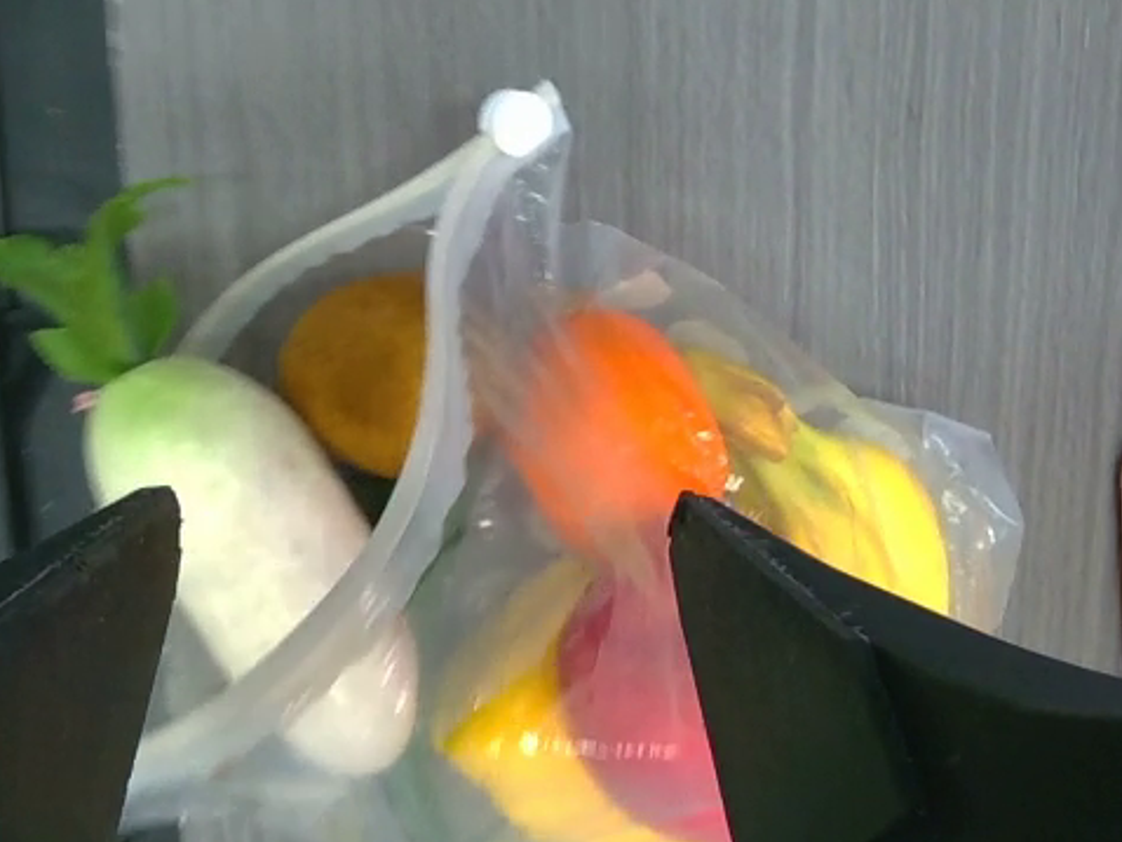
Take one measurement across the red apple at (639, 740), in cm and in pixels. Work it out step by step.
Physical span ~ 6.9 cm
Endpoints: (603, 577), (660, 833)
Span in the image = sqrt((660 - 603)**2 + (833 - 577)**2) = 262 px
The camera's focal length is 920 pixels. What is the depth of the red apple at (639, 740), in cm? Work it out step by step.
Depth = focal length * physical span / span in the image = 920 * 6.9 / 262 = 24.2 cm
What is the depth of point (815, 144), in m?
0.323
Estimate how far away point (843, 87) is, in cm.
32.1
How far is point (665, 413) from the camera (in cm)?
24.9
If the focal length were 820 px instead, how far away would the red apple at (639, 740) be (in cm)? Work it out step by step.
Depth = focal length * physical span / span in the image = 820 * 6.9 / 262 = 21.6 cm
